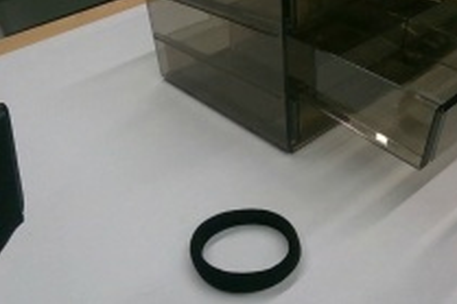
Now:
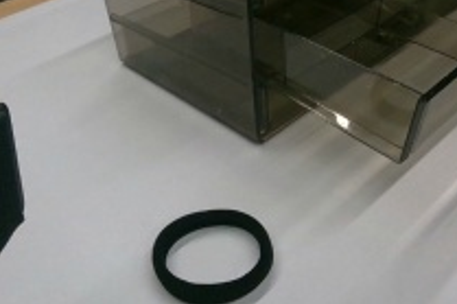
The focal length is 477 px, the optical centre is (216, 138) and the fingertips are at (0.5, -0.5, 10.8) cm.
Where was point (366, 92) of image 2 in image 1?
[394, 108]
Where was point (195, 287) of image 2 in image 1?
[229, 276]
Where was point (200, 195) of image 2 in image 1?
[233, 197]
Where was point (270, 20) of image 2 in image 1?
[302, 38]
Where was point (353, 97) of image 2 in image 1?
[381, 111]
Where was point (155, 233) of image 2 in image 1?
[192, 229]
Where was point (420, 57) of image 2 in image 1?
[447, 77]
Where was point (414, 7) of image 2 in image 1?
[439, 31]
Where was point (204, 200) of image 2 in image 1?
[237, 200]
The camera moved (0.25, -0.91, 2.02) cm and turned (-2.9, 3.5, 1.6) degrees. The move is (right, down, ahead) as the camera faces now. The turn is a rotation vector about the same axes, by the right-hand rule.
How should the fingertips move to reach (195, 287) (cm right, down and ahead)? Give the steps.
In image 1: (229, 276)
Lens distortion: small
With the camera's turn undone = (229, 276) rotated by (2.9, -3.5, -1.6) degrees = (203, 250)
Parallax in y = 250 - 287 = -37 px
Pixels from centre = 250 - 138 = 112 px
Depth = (focal length × move down - pixels from centre × move ahead) / parallax = (477 × (-0.91) - 112 × 2.02) / (-37) = (-434.07 - 226.24) / (-37) = -660.31 / (-37) = 17.8 cm
Right of the camera = (x - centre x) × depth / focal length = (195 - 216) × 17.8 / 477 = -0.8 cm
Down from the camera = (y - centre y) × depth / focal length = (287 - 138) × 17.8 / 477 = 5.6 cm
Offset = (right, down, depth) - fingertips = (-0.8, 5.6, 17.8) - (0.5, -0.5, 10.8) = (-1.3, 6.1, 7.0) cm
Between the fingers? no
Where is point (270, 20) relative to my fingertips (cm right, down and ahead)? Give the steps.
In image 1: (302, 38)
Lens distortion: small
With the camera's turn undone = (302, 38) rotated by (2.9, -3.5, -1.6) degrees = (270, 12)
Parallax in y = 12 - 20 = -8 px, too small to triangulate
Estimated depth ≈ 20.6 cm
Right of the camera = (x - centre x) × depth / focal length = (270 - 216) × 20.6 / 477 = 2.3 cm
Down from the camera = (y - centre y) × depth / focal length = (20 - 138) × 20.6 / 477 = -5.1 cm
Offset = (right, down, depth) - fingertips = (2.3, -5.1, 20.6) - (0.5, -0.5, 10.8) = (1.8, -4.6, 9.8) cm
Between the fingers? no
